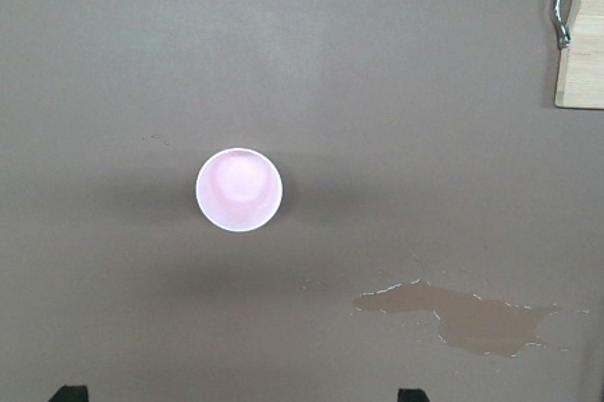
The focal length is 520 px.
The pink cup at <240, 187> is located 380 millimetres from the end effector's fingertips.
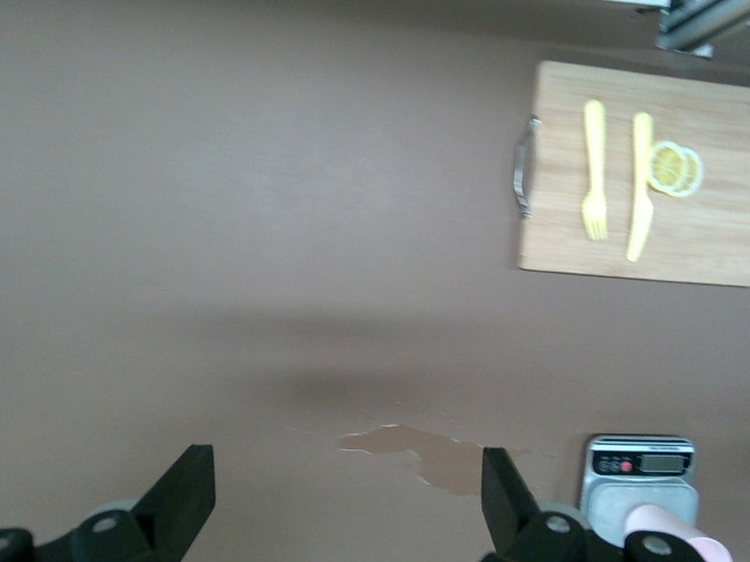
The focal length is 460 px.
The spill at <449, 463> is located 436 millimetres from the end effector's fingertips.
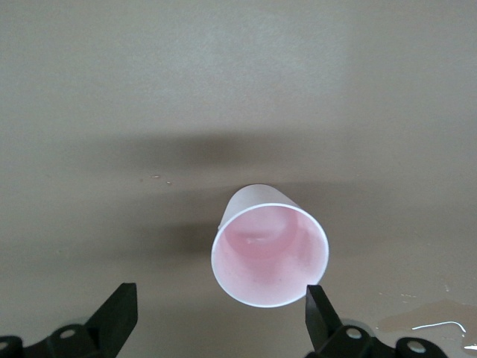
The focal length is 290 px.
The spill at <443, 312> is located 284 millimetres from the end effector's fingertips.
